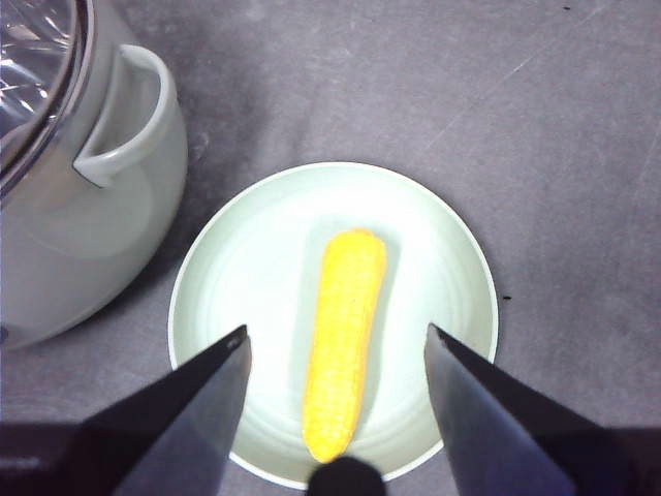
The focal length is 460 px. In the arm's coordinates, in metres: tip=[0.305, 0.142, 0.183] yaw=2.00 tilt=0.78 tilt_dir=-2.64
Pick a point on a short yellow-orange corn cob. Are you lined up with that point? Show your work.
Short yellow-orange corn cob: pixel (344, 341)
Spot straight below the gripper: (352, 390)
Gap right in the picture ~ -0.004 m
Gap up in the picture ~ 0.026 m
Picture right, in the arm's axes = (cos(yaw), sin(yaw)) = (cos(2.00), sin(2.00)) = (-0.416, 0.909)
Picture up, in the arm's axes = (-sin(yaw), cos(yaw)) = (-0.909, -0.416)
Move = gap right * picture right + gap up * picture up = -0.004 * (-0.416, 0.909) + 0.026 * (-0.909, -0.416) = (-0.022, -0.014) m
Goal = tip + move = (0.305, 0.142) + (-0.022, -0.014) = (0.283, 0.128) m
Distance to move = sqrt((-0.022)**2 + (-0.014)**2) = 0.026 m
Lined up (within 0.02 m)? 0.026 >= 0.02, so no
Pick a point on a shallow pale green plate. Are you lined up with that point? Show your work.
Shallow pale green plate: pixel (247, 269)
Spot straight below the gripper: (352, 390)
Gap right in the picture ~ -0.072 m
Gap up in the picture ~ 0.083 m
Picture right, in the arm's axes = (cos(yaw), sin(yaw)) = (cos(2.00), sin(2.00)) = (-0.416, 0.909)
Picture up, in the arm's axes = (-sin(yaw), cos(yaw)) = (-0.909, -0.416)
Move = gap right * picture right + gap up * picture up = -0.072 * (-0.416, 0.909) + 0.083 * (-0.909, -0.416) = (-0.045, -0.100) m
Goal = tip + move = (0.305, 0.142) + (-0.045, -0.100) = (0.260, 0.042) m
Distance to move = sqrt((-0.045)**2 + (-0.100)**2) = 0.110 m
Lined up (within 0.02 m)? 0.110 >= 0.02, so no
